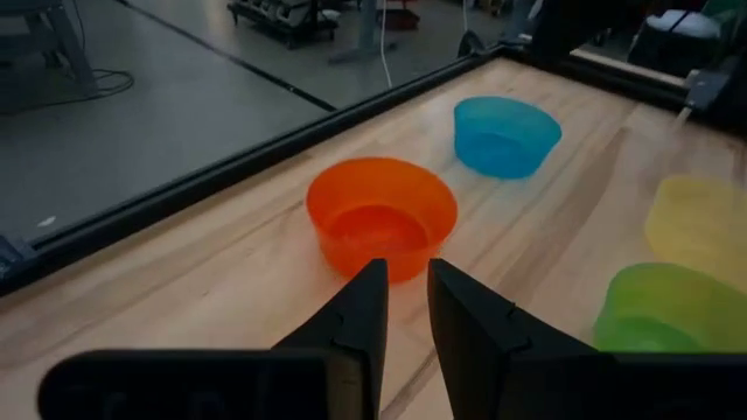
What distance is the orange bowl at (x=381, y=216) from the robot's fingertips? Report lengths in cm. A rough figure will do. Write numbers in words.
Twenty-four centimetres
